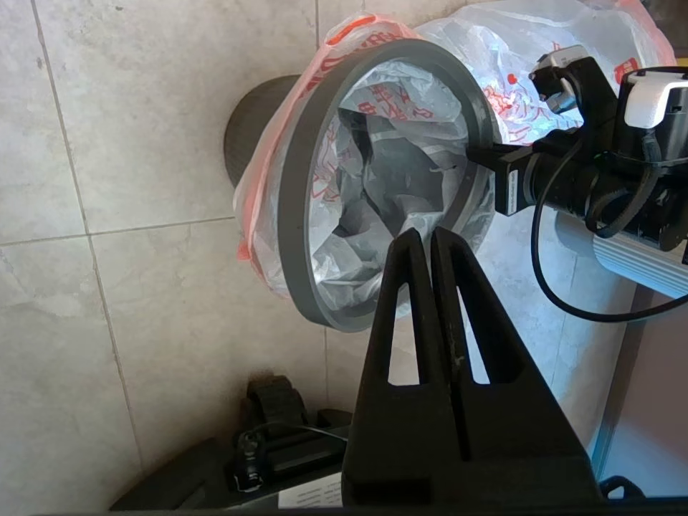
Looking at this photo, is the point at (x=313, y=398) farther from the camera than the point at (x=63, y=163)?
yep
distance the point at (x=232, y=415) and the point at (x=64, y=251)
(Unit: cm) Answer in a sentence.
The point at (x=232, y=415) and the point at (x=64, y=251) are 35.1 cm apart.
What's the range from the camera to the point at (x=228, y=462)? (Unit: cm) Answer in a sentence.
In this image, the depth of the point at (x=228, y=462) is roughly 57.8 cm.
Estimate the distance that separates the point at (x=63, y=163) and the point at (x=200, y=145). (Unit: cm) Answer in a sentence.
The direct distance between the point at (x=63, y=163) and the point at (x=200, y=145) works out to 15.3 cm.
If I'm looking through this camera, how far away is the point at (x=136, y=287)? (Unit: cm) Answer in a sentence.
Seen from the camera, the point at (x=136, y=287) lies at a depth of 65.0 cm.
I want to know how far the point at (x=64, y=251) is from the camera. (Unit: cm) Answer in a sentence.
Seen from the camera, the point at (x=64, y=251) lies at a depth of 60.4 cm.
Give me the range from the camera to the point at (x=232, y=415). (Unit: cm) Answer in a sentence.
The distance from the camera to the point at (x=232, y=415) comes out to 77.1 cm.
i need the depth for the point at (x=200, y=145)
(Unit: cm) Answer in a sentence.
The camera is separated from the point at (x=200, y=145) by 61.8 cm.
